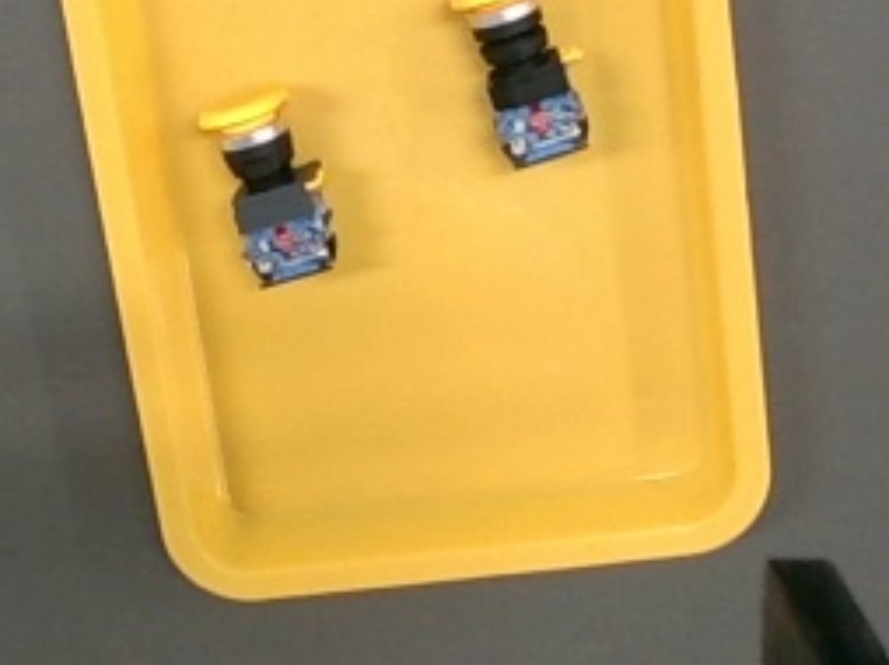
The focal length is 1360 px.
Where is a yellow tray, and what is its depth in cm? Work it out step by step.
Location: (516, 379)
Edges: (107, 221), (740, 151)
Size in pixels = sqrt((740 - 107)**2 + (221 - 151)**2) = 637 px
True size ~ 26.3 cm
Depth = focal length * true size / size in pixels = 1360 * 26.3 / 637 = 56.2 cm
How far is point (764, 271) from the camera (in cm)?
58.8
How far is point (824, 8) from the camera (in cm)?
56.5
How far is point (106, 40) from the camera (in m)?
0.55
